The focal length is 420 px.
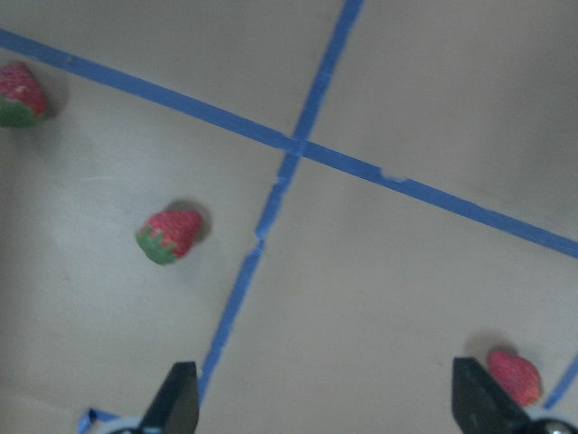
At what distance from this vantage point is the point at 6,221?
26.5 cm

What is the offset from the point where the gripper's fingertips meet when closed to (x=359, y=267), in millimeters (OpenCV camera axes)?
(33, -26, 113)

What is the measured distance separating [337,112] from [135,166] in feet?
0.411

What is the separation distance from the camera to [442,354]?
293mm

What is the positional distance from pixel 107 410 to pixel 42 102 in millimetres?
219

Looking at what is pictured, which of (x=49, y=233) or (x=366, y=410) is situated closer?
(x=49, y=233)

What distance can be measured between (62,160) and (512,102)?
269mm

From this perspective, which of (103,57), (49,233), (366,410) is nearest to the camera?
(103,57)

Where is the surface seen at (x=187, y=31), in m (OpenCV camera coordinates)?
(-0.057, -0.104, 0.232)

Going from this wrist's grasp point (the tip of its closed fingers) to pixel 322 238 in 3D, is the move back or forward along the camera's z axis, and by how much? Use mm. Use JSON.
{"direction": "forward", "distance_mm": 107}

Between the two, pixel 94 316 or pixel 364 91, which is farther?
pixel 94 316

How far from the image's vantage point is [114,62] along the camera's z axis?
0.778 feet

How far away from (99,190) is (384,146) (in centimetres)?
17.6

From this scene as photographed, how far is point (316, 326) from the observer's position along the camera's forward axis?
0.286m

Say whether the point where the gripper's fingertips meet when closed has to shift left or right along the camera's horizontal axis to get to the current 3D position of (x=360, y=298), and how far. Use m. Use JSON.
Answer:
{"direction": "right", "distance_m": 0.035}

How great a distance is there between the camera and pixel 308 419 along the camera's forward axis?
1.014 feet

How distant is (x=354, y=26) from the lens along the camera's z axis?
0.232 m

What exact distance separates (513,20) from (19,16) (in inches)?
10.75

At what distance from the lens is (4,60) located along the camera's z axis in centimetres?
23.7

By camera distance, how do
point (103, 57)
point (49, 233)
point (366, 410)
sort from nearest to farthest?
point (103, 57), point (49, 233), point (366, 410)

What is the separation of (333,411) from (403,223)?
0.492 feet

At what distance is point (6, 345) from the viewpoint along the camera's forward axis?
0.292 m

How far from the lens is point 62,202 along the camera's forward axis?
0.261 meters

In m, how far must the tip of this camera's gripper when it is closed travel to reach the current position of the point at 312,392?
0.157

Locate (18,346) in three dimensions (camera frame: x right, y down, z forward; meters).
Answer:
(-0.190, 0.090, 0.292)

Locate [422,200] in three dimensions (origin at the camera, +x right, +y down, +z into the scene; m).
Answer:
(0.082, -0.011, 0.260)

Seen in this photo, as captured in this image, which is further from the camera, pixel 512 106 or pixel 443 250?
pixel 443 250
